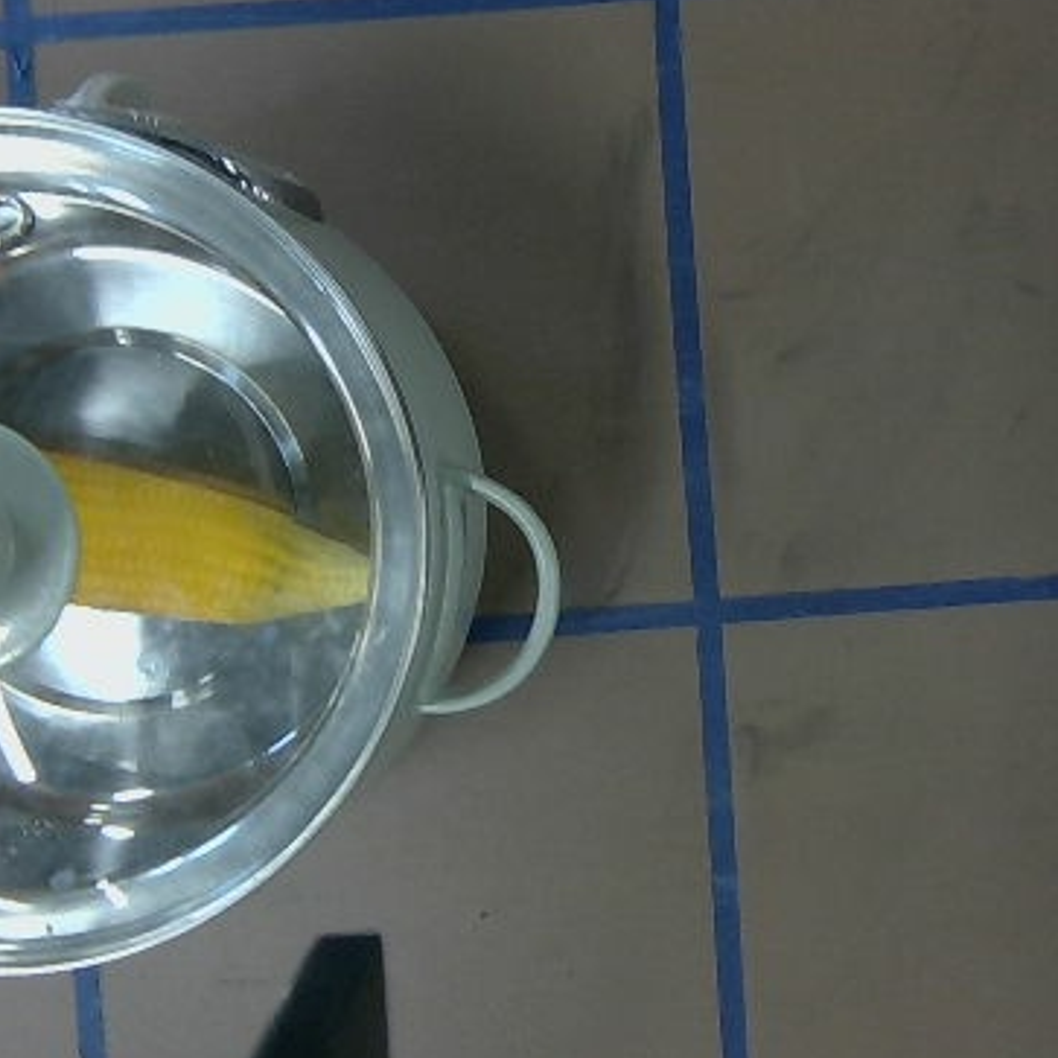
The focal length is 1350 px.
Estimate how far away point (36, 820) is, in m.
0.39
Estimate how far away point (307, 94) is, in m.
0.50
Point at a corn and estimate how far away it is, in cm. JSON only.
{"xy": [196, 537], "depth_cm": 38.8}
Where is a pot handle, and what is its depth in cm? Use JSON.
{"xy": [502, 601], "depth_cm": 50.0}
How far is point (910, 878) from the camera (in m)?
0.51
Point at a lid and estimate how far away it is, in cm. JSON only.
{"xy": [153, 319], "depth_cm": 39.5}
